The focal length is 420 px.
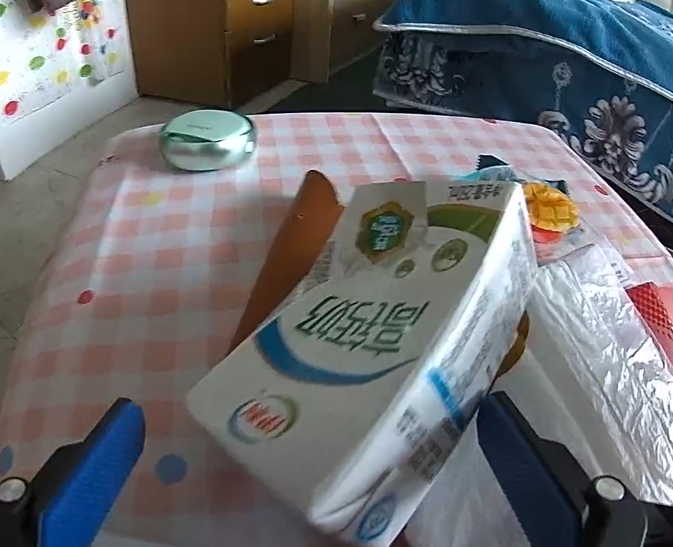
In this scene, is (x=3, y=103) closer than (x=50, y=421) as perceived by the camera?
No

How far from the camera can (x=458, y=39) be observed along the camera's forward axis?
41.4 cm

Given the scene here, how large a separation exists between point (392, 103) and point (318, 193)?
0.405 metres

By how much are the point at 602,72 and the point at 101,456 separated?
1.879 feet

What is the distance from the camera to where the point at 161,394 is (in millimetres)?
150

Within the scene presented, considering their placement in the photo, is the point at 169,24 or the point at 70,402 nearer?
the point at 70,402

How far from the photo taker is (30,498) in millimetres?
56

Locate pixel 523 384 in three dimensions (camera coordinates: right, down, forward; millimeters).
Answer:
(60, 35, 122)

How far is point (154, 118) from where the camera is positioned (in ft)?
4.014

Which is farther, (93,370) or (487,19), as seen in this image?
(487,19)

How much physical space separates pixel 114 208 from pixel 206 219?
0.211ft

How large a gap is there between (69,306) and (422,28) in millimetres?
430

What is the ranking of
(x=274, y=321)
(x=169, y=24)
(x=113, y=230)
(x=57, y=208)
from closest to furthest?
(x=274, y=321) → (x=113, y=230) → (x=57, y=208) → (x=169, y=24)

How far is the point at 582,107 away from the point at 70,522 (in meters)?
0.588

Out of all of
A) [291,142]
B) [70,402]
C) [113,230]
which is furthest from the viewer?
[291,142]

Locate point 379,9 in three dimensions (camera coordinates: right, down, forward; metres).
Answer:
(0.214, -1.206, 1.641)

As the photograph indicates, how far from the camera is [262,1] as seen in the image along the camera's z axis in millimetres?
1124

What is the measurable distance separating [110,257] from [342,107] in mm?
1257

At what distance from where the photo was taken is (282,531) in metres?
0.118

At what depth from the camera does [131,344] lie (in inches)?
6.48

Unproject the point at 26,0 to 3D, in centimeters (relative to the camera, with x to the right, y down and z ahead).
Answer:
(-83.7, -77.8, 73.7)

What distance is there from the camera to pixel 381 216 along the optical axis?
13.6cm

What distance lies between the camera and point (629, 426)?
114 millimetres
